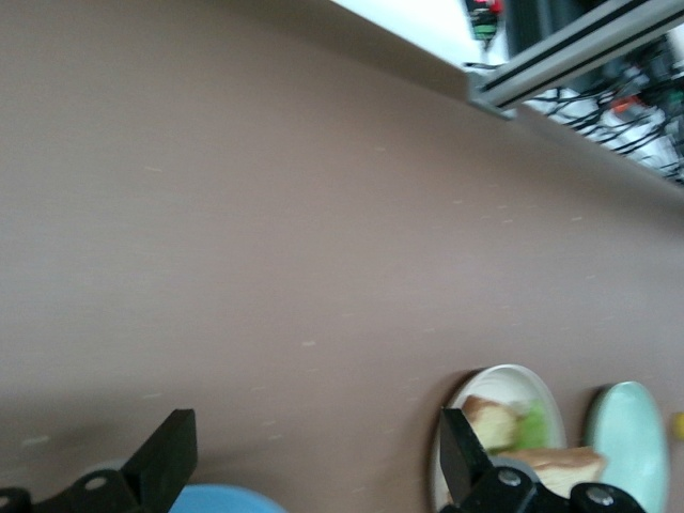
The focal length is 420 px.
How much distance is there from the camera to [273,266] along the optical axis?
1.044 ft

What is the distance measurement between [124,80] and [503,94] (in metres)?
0.400

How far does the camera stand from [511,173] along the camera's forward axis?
524 mm

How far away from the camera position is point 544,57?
1.422 feet

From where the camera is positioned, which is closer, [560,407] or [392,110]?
[392,110]

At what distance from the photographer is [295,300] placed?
1.065 ft

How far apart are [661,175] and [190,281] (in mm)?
951

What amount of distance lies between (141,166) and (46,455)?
0.586 feet

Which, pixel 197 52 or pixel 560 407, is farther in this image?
pixel 560 407

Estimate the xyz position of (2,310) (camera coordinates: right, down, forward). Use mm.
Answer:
(-185, 27, 222)

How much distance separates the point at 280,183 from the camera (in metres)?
0.332

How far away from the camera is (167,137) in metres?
0.286

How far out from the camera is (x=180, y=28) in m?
0.302

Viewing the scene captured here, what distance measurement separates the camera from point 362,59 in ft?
1.324

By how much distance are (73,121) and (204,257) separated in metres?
0.115

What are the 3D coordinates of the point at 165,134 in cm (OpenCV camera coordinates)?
(-12.5, -8.8, 28.6)

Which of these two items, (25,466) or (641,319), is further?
(641,319)

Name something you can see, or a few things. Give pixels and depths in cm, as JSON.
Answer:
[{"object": "sandwich", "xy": [503, 426], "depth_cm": 39.2}]
